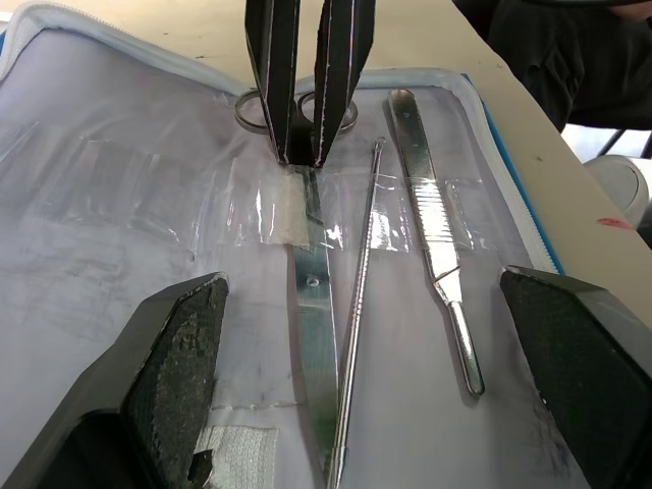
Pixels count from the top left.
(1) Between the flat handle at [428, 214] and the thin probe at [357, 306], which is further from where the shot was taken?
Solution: the flat handle
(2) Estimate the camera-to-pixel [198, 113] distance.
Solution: approx. 15 cm
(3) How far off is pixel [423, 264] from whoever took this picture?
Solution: approx. 11 cm
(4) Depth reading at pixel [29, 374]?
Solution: approx. 8 cm
